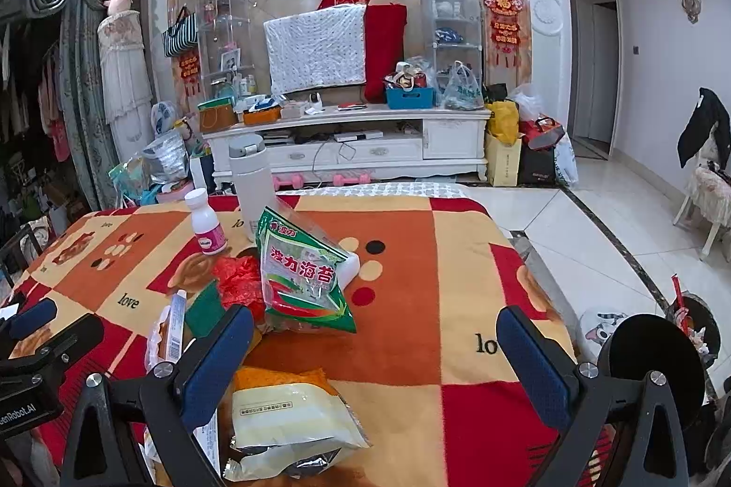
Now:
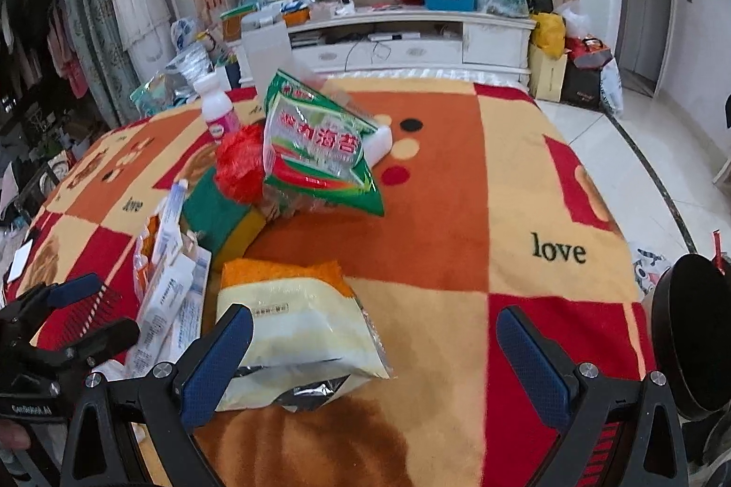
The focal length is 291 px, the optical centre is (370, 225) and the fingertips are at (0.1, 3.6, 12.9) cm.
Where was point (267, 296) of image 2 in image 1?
[274, 396]
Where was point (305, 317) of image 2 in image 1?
[303, 410]
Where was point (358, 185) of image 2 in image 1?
[335, 311]
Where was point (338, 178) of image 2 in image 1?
[319, 306]
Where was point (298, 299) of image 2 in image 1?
[297, 398]
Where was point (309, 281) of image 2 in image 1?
[304, 385]
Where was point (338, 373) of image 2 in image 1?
[331, 447]
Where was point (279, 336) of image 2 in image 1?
[284, 424]
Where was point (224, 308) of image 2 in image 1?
[239, 405]
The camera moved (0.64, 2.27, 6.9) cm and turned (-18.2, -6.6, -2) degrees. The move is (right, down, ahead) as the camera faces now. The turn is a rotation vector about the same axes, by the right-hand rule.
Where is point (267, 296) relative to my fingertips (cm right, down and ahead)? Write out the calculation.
Match in image 1: (274, 396)
Lens distortion: too large to triangulate
Depth by eye ≈ 15.9 cm
Right of the camera ≈ -6.0 cm
Down from the camera ≈ 4.1 cm
From the fingertips = (right, down, depth) - fingertips = (-6.0, 4.1, 15.9) - (0.1, 3.6, 12.9) = (-6.1, 0.5, 3.0) cm
Would the fingertips close on that exact spot? no
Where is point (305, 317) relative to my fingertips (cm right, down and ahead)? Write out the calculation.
Match in image 1: (303, 410)
Lens distortion: too large to triangulate
Depth by eye ≈ 14.8 cm
Right of the camera ≈ -3.5 cm
Down from the camera ≈ 4.9 cm
From the fingertips = (right, down, depth) - fingertips = (-3.5, 4.9, 14.8) - (0.1, 3.6, 12.9) = (-3.6, 1.3, 1.9) cm
Would the fingertips close on that exact spot? maybe
